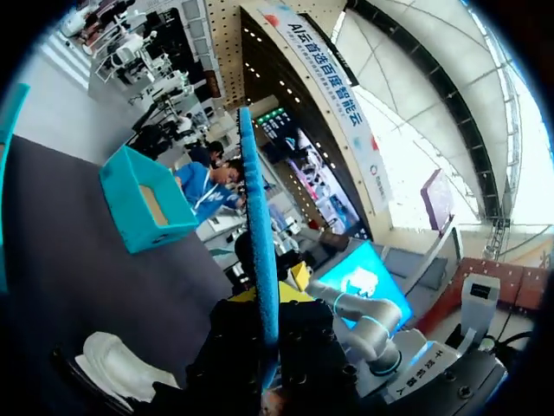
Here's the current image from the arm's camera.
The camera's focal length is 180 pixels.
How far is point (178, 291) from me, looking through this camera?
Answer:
That's 0.52 m.
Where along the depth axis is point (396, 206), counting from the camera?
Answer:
That's 5.72 m.
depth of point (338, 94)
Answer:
Maybe 5.16 m.
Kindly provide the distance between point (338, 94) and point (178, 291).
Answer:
I'd say 6.89 m.
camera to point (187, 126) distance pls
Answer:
Roughly 4.47 m from the viewpoint.
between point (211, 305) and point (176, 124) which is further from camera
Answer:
Point (176, 124) is the farther one.
